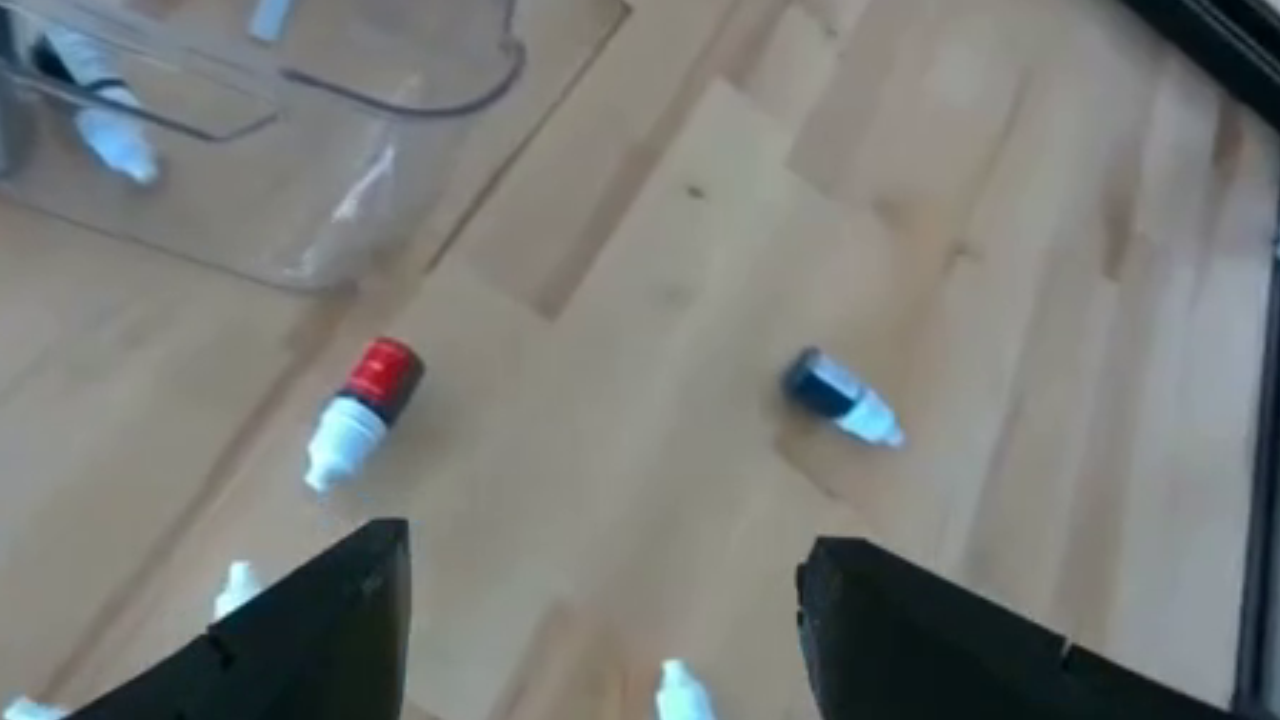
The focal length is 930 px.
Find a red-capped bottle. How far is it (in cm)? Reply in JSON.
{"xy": [367, 407], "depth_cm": 26.3}
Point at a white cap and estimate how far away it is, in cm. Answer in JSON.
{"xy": [684, 707], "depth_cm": 27.0}
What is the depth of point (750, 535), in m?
0.317
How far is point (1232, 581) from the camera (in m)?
0.398
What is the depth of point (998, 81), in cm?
47.0
